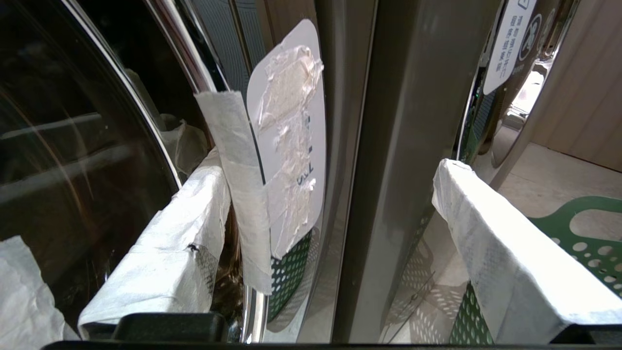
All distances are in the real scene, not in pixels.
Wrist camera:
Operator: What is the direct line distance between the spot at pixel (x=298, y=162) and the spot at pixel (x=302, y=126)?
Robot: Roughly 0.014 m.
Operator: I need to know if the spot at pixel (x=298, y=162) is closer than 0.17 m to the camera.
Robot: Yes.
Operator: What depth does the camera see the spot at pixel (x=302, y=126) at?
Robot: It's roughly 0.118 m from the lens.
